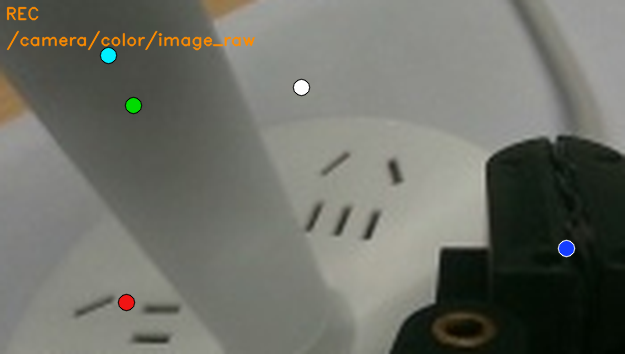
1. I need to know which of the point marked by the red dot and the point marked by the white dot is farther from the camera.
the point marked by the white dot
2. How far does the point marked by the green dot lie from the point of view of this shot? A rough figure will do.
94mm
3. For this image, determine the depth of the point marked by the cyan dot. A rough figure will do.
89mm
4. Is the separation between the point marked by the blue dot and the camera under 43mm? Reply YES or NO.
NO
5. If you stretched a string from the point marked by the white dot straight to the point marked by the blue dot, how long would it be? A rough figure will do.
169mm
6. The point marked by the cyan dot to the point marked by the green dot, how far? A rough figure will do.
7mm
